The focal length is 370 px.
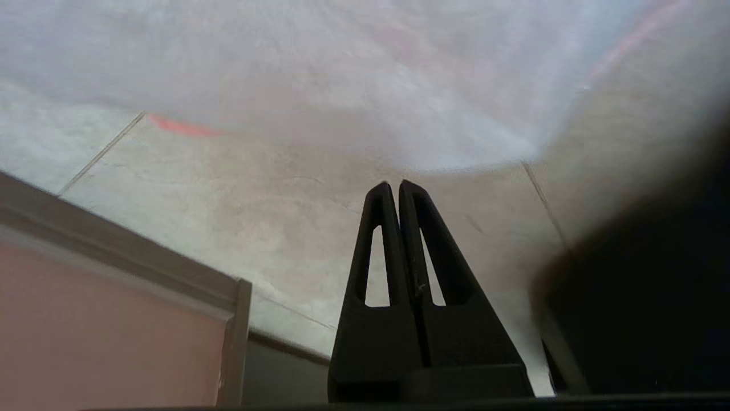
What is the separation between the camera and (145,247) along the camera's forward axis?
0.337m

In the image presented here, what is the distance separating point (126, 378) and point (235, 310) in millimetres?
114

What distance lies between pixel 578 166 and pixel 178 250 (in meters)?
0.388

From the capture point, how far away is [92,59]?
230 millimetres

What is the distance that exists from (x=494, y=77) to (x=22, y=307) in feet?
1.195

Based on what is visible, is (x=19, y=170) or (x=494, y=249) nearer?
(x=19, y=170)

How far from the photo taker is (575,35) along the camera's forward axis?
0.874 ft

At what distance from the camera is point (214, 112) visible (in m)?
0.266

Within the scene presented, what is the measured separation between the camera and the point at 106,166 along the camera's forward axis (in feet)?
0.926

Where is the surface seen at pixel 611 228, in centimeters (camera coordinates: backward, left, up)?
(-41.9, -28.2, -1.8)

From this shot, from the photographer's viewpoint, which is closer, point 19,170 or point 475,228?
point 19,170

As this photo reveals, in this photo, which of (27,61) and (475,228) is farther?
(475,228)

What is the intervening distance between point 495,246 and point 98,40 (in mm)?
391

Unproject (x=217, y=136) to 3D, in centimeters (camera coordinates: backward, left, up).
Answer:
(-27.9, 10.8, 5.6)

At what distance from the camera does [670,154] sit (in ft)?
1.151

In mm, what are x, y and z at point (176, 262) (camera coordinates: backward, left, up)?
(-354, 175, -48)

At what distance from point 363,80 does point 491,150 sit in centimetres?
13.4

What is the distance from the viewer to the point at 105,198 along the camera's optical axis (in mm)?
302

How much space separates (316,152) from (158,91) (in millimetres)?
118

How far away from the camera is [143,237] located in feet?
1.114

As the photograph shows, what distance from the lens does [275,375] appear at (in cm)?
50.4
